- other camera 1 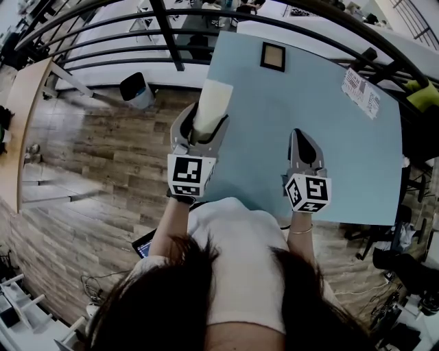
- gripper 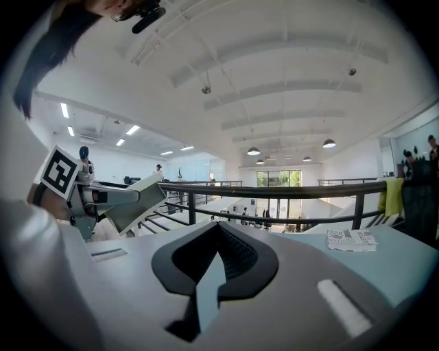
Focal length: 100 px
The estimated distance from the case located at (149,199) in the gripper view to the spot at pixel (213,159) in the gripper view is 543 cm.
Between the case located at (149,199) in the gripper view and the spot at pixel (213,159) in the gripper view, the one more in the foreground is the case located at (149,199) in the gripper view.
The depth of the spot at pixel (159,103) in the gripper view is 200 cm.
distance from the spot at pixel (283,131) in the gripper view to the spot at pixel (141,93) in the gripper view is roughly 557 cm
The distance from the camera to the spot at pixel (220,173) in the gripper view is 544 cm.
